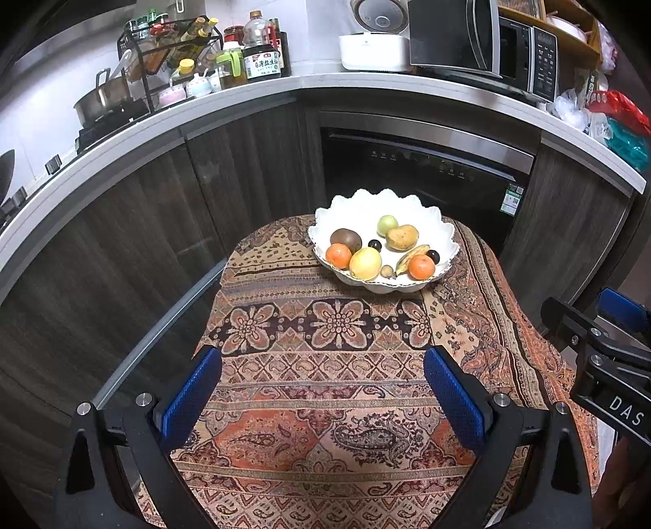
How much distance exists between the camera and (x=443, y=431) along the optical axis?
25.8 centimetres

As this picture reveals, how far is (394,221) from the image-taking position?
1.638ft

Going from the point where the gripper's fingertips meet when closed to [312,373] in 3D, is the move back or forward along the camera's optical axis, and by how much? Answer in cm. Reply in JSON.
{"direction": "forward", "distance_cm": 21.2}

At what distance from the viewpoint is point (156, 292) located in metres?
0.45

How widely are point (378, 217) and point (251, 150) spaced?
13.63 inches

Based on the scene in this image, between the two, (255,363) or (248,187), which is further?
(248,187)

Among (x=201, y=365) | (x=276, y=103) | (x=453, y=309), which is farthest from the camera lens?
(x=276, y=103)

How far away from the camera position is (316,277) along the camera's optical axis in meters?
0.47

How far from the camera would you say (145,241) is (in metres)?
0.39

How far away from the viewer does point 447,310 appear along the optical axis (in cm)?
39.4

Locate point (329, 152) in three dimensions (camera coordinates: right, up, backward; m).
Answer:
(0.021, 0.378, -0.699)

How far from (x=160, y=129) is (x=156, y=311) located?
1.239 feet

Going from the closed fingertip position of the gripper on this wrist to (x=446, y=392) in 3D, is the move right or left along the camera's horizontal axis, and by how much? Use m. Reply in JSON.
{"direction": "right", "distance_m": 0.051}

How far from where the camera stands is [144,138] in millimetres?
292

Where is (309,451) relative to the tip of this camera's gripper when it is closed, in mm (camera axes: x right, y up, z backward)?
(-17, -187, -132)

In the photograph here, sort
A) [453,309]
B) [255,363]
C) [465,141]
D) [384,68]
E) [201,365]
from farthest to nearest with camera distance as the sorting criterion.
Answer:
[384,68]
[465,141]
[453,309]
[255,363]
[201,365]

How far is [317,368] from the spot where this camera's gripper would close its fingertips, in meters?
0.24

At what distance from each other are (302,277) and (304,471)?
334mm

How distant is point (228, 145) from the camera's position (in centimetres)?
47.7

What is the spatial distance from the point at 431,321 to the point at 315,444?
0.26 meters

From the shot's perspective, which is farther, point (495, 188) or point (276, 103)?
point (276, 103)

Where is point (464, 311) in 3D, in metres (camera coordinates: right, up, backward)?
(0.246, -0.059, -0.383)

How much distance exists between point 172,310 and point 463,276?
0.64 meters

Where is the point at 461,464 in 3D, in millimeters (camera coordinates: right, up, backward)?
(181, -244, -220)

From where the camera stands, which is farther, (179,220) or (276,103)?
(276,103)

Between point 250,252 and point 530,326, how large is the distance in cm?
59.8

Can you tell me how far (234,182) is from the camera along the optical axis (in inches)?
21.25
